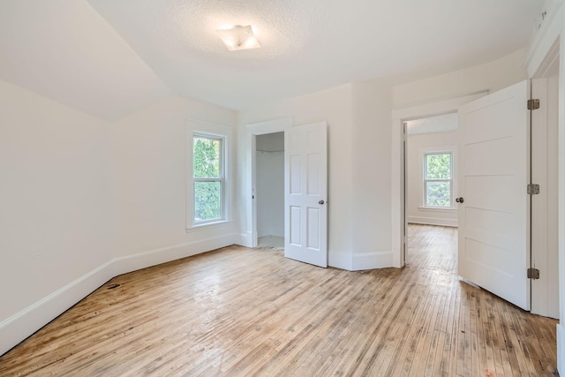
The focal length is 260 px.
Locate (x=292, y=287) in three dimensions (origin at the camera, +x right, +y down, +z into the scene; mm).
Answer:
(112, 1089, 2832)

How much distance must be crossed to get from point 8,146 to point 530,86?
13.6 ft

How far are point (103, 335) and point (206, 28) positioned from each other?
2.52m

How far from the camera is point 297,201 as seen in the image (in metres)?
3.84

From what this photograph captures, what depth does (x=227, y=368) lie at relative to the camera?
159 cm

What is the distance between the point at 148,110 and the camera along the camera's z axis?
3443 mm

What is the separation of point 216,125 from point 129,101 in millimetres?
1505

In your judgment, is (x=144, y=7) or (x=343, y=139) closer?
(x=144, y=7)

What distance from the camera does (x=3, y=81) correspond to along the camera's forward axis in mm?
1757

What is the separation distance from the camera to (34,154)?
2.04 m

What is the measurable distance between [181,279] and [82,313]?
0.97 metres

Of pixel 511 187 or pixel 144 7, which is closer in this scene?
pixel 144 7

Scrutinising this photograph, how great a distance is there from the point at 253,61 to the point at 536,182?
283 cm

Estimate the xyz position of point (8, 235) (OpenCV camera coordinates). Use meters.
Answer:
(-1.94, 0.33, 1.82)

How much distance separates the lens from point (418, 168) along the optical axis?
7250mm

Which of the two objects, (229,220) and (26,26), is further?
(229,220)

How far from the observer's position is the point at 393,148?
3455 mm

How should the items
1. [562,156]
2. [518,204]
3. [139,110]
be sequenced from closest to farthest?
1. [562,156]
2. [518,204]
3. [139,110]

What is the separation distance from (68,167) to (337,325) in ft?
9.25

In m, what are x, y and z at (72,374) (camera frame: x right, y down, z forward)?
(-1.25, 1.11, 1.54)

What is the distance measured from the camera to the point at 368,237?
11.2 ft

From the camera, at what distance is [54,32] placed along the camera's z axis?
1.70 m

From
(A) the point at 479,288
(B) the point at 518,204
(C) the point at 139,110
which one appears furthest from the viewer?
(C) the point at 139,110
